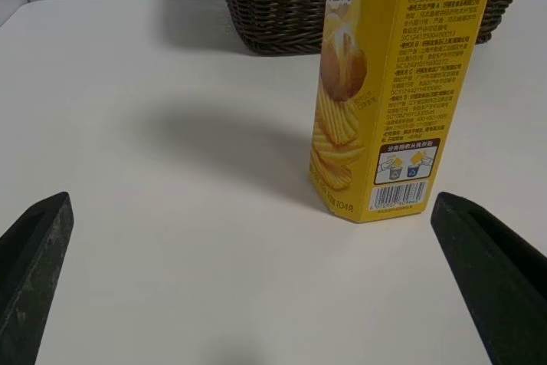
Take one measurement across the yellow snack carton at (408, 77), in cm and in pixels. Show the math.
Real span: about 6.7 cm
Opposite edges: (320, 69), (463, 83)
Span in the image = sqrt((463 - 320)^2 + (83 - 69)^2) = 144 px
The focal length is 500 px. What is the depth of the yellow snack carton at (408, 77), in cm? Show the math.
Depth = focal length * real span / span in the image = 500 * 6.7 / 144 = 23.3 cm
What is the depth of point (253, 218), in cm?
28.4
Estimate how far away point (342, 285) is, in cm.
24.4
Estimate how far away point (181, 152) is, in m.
0.34
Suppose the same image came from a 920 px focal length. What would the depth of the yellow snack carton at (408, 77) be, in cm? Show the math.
Depth = focal length * real span / span in the image = 920 * 6.7 / 144 = 42.8 cm
